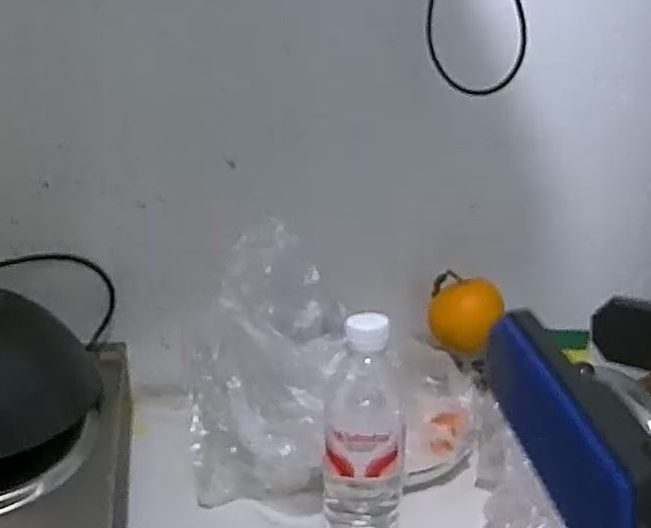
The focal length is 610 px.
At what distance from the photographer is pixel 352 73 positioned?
71.5 centimetres

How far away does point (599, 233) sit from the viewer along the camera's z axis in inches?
34.13

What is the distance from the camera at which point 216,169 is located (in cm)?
71.0

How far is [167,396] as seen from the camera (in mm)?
763

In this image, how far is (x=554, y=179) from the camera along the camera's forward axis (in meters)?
0.82

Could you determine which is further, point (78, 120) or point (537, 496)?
point (78, 120)

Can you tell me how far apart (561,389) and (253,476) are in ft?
1.68

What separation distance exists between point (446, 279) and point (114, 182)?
1.545 feet

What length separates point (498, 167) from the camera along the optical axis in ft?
2.61

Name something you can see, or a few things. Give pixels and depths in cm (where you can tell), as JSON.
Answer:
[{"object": "larger orange", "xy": [465, 313], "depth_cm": 71.5}, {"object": "water bottle", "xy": [364, 447]}]

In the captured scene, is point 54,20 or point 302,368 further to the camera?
point 54,20

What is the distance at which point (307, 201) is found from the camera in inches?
29.38

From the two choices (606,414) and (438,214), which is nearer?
(606,414)

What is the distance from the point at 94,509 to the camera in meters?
0.43

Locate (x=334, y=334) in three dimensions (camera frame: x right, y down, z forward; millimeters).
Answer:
(10, 68, 581)

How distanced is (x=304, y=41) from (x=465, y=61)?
21.8 cm

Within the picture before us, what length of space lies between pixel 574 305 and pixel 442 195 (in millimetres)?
302

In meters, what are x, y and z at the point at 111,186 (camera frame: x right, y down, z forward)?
(-0.255, -0.089, 0.687)
